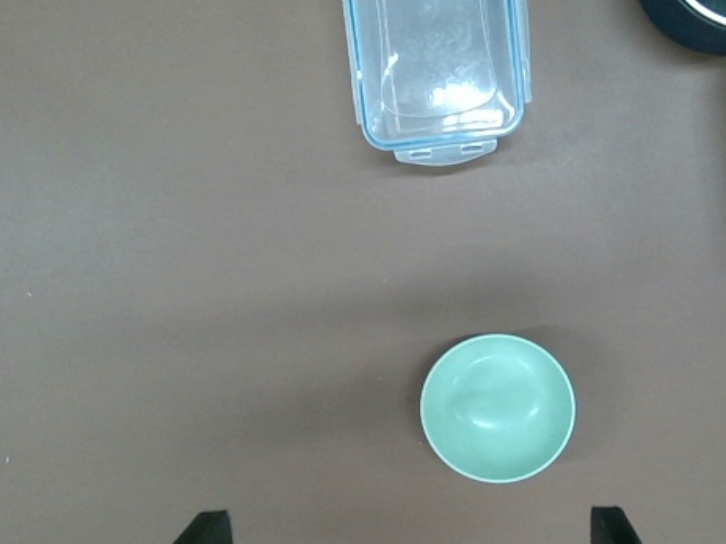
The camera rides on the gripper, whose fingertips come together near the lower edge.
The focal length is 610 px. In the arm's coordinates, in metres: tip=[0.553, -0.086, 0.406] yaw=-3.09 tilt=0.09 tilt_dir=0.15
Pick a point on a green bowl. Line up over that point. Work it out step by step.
Green bowl: pixel (496, 397)
Where the gripper would land: (475, 307)
Error right in the picture ≈ 0.019 m
Error up in the picture ≈ -0.085 m
Picture right, in the arm's axes = (cos(yaw), sin(yaw)) = (cos(-3.09), sin(-3.09)) = (-0.999, -0.052)
Picture up, in the arm's axes = (-sin(yaw), cos(yaw)) = (0.052, -0.999)
Move = error right × picture right + error up × picture up = 0.019 × (-0.999, -0.052) + (-0.085) × (0.052, -0.999) = (-0.023, 0.084) m
Target = tip + move = (0.553, -0.086) + (-0.023, 0.084) = (0.530, -0.002) m
Length of the move = √((-0.023)² + 0.084²) = 0.087 m
Lined up before moving (within 0.02 m)? 0.087 ≥ 0.02, so no
